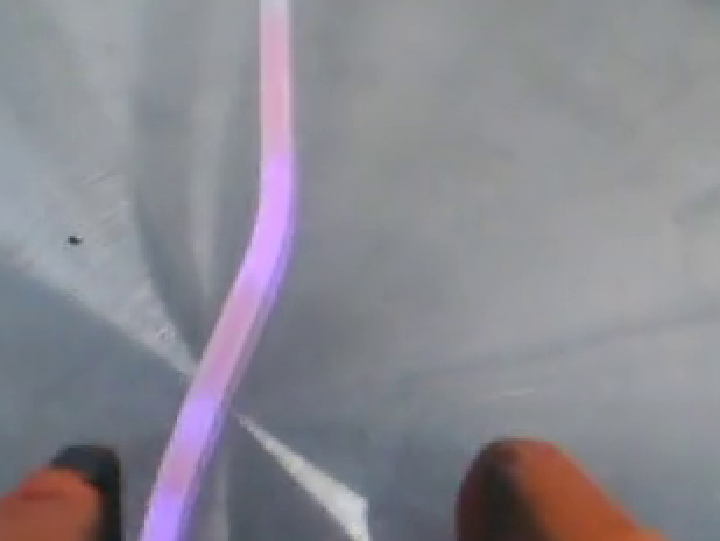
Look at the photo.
how far is it the thin pink-to-purple stick near (248,287) to pixel (620,85)
No need to be exact. Reply in plain English.
Answer:
It comes to 67 mm.
What's the distance to the thin pink-to-purple stick near (248,287) from the camera position? No need to be exact. Reply in plain English.
Answer:
177 mm from the camera.
how far away is pixel (497,334) from pixel (120,24)
No need to be exact. Reply in plain English.
Answer:
Roughly 82 mm.
If I'm looking through this camera, how far away is pixel (152,276)? No need to be exact. Reply in plain English.
Answer:
178 mm from the camera.
